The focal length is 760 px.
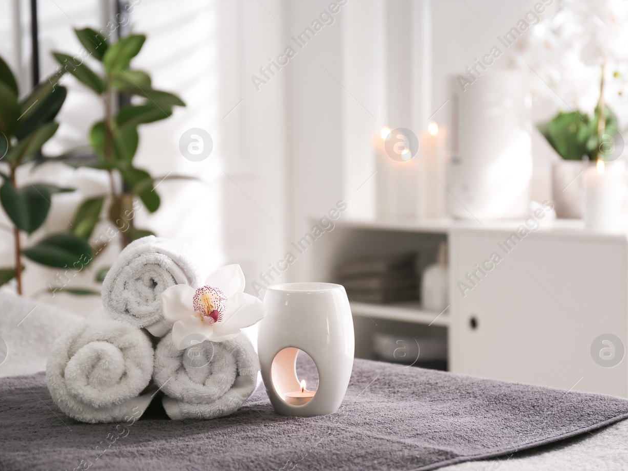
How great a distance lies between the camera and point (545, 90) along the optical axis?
2204 millimetres

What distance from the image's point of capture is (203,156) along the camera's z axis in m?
2.46

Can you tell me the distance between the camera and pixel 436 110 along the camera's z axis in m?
2.57

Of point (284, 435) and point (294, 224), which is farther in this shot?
point (294, 224)

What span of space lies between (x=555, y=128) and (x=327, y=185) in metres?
0.84

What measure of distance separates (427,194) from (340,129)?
1.54 feet

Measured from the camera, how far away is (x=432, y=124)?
216cm

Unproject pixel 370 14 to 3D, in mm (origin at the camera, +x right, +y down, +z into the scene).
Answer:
(193, -755, 2611)

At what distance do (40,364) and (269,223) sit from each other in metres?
1.63

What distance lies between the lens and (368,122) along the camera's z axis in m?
2.64

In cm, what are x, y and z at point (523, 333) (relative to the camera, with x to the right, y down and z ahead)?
(51, 24, 185)

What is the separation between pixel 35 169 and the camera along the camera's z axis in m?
2.01

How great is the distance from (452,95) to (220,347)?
145 centimetres

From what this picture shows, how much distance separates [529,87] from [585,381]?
2.88 feet

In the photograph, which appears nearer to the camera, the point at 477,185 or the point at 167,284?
the point at 167,284

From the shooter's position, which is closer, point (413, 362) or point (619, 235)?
point (619, 235)

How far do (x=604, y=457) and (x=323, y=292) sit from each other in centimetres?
31

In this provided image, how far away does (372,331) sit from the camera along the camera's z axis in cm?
228

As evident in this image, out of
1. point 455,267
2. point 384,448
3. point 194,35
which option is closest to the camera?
point 384,448

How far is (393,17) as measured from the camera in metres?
2.63

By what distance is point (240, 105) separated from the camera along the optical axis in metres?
2.60

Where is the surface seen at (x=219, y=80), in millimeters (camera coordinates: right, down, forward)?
(-316, -517, 2533)

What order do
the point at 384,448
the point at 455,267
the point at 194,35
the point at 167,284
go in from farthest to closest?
the point at 194,35, the point at 455,267, the point at 167,284, the point at 384,448
